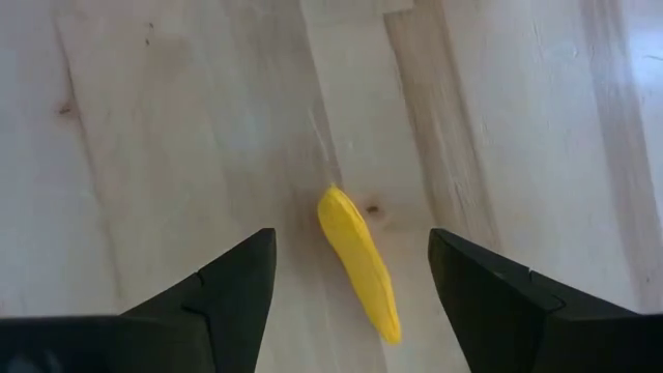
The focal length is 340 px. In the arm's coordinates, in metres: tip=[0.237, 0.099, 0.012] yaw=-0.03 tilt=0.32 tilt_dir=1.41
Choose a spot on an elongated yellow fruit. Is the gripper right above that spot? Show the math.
Elongated yellow fruit: pixel (358, 261)
Going straight down, the gripper lands at: (357, 234)
Gap right in the picture ~ 0.001 m
Gap up in the picture ~ -0.011 m
Picture right, in the arm's axes = (cos(yaw), sin(yaw)) = (cos(-0.03), sin(-0.03)) = (1.000, -0.030)
Picture up, in the arm's axes = (-sin(yaw), cos(yaw)) = (0.030, 1.000)
Move = gap right * picture right + gap up * picture up = 0.001 * (1.000, -0.030) + (-0.011) * (0.030, 1.000) = (0.001, -0.011) m
New position = tip + move = (0.237, 0.099) + (0.001, -0.011) = (0.238, 0.088) m
Length of the move = sqrt(0.001**2 + (-0.011)**2) = 0.011 m
Lined up (within 0.02 m)? 0.011 < 0.02, so yes
